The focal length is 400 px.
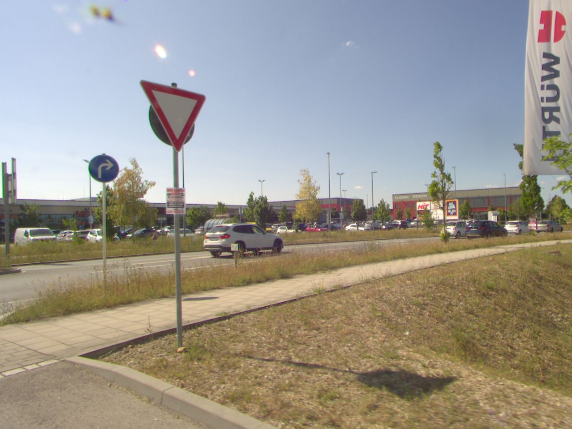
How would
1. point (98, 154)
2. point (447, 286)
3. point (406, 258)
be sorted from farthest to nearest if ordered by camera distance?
point (406, 258) > point (98, 154) > point (447, 286)

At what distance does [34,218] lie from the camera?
210 feet

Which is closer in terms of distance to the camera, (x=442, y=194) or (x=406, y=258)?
(x=406, y=258)

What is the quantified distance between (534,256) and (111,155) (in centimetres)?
1419

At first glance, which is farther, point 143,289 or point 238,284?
point 238,284

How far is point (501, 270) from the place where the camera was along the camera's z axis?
11.3 m

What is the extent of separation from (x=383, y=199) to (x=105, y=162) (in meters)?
51.6

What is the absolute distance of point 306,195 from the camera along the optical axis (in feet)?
138

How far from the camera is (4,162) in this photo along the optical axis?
820 inches

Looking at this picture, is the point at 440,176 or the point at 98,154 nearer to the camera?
the point at 98,154

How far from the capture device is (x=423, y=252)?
55.4 ft

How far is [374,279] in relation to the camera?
9104 mm

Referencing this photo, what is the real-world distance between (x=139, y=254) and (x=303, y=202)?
22.2 meters

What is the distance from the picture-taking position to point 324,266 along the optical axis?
12148 mm

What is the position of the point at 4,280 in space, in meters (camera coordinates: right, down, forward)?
(-8.22, 1.87, 12.45)

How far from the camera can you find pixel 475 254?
16.1 meters

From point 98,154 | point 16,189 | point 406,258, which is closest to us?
point 98,154

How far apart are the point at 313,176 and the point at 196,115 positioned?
3801 cm

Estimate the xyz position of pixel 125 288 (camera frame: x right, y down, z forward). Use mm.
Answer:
(-3367, 1502, 8753)

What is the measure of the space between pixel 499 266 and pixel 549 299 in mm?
1619

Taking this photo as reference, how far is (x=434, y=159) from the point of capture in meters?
21.3

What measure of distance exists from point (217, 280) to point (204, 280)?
296 mm

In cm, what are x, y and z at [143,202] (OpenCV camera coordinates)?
(-1059, -87, 3082)
